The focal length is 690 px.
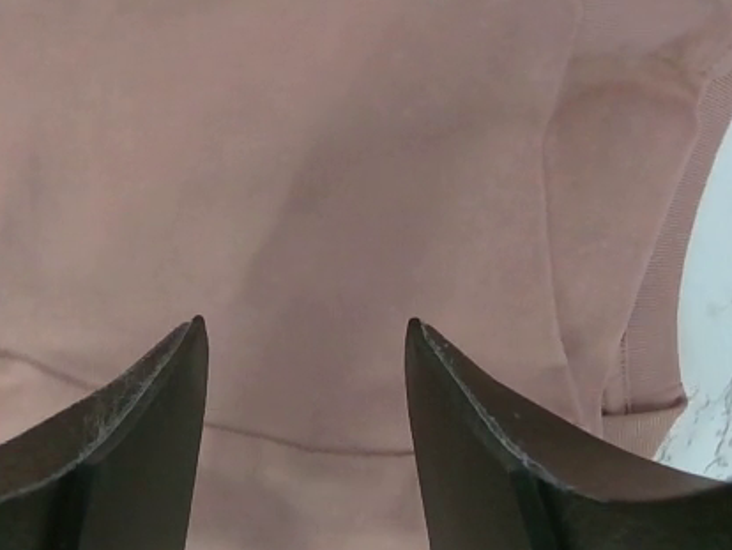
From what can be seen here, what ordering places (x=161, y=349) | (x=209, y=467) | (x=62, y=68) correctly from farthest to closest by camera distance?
(x=209, y=467), (x=62, y=68), (x=161, y=349)

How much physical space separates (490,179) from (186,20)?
97 millimetres

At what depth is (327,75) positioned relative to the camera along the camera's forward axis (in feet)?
0.60

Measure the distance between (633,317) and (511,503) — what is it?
17.0cm

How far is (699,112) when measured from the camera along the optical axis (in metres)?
0.21

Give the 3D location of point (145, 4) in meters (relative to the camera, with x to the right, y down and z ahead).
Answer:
(-0.057, -0.071, 0.173)

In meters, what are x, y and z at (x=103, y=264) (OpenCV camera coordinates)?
(-0.072, -0.003, 0.186)

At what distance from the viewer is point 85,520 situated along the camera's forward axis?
0.07 m

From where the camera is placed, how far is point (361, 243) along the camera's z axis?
0.661ft

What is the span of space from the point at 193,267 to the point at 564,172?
114mm

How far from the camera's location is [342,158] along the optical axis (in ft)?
0.63

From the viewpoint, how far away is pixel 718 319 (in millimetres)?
236

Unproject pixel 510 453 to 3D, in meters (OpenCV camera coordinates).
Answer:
(0.016, 0.020, 0.082)

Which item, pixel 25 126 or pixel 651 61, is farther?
pixel 651 61

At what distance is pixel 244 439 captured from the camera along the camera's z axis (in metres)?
0.20

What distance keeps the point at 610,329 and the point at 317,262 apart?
0.09m

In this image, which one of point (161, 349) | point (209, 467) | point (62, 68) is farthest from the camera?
point (209, 467)

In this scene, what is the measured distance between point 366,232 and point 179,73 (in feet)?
0.23

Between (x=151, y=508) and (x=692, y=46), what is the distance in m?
0.20

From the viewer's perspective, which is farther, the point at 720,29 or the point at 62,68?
the point at 720,29

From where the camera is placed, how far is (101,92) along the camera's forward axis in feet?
0.58

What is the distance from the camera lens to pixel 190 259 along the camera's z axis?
0.620ft

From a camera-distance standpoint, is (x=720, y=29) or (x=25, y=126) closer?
(x=25, y=126)
